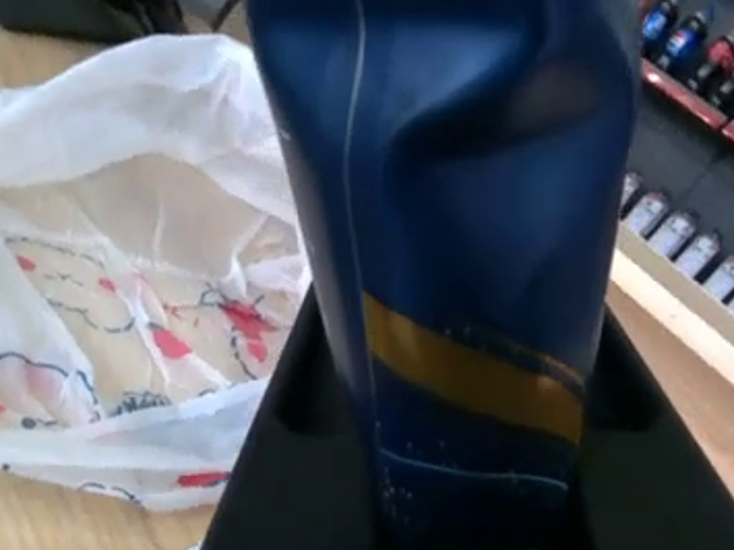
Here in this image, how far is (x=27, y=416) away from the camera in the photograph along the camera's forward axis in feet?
0.99

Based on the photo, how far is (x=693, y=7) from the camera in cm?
190.1

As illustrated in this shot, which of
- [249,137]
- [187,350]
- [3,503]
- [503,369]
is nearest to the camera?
[503,369]

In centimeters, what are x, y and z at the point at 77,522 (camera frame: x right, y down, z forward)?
(-11.7, 10.0, 28.2)

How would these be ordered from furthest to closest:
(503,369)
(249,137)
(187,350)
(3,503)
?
(249,137)
(187,350)
(3,503)
(503,369)

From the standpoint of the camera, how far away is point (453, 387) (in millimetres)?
62

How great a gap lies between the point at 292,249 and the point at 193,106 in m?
0.13

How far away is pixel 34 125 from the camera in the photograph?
1.286ft

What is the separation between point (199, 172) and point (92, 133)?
94 millimetres

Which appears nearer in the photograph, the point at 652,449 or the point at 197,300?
the point at 652,449

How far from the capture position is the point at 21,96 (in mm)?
379

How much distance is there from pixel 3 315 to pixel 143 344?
0.241 ft

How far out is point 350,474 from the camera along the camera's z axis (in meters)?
0.08

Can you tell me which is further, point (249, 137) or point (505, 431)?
point (249, 137)

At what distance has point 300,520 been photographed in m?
0.07

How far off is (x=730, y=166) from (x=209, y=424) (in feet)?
6.23

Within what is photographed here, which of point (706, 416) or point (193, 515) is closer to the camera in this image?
point (193, 515)

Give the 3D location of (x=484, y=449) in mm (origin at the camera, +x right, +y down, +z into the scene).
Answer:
(11, 17, 66)

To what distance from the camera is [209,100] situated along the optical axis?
18.97 inches

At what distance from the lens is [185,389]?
1.230ft

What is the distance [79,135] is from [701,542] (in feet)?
1.44

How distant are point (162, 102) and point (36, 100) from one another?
10.4 cm

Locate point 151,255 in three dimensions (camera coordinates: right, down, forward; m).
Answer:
(-0.145, -0.013, 0.465)
